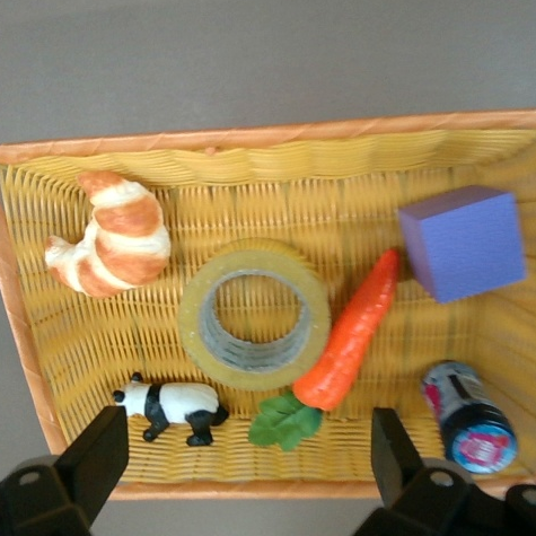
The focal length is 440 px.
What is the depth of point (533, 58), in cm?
31.4
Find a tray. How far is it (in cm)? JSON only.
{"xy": [284, 135], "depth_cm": 27.9}
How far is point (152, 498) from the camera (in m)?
0.351
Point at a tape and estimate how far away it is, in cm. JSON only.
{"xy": [254, 315], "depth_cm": 37.5}
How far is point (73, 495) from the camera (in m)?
0.114
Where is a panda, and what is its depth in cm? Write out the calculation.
Position in the image: (172, 403)
Endpoints: (116, 403), (223, 419)
Size in pixels = √((223 − 116)² + (419 − 403)²) = 108 px
Real size ≈ 9.2 cm
Distance from the camera = focal length × real size ÷ size in pixels = 440 × 9.2 ÷ 108 = 37.5 cm
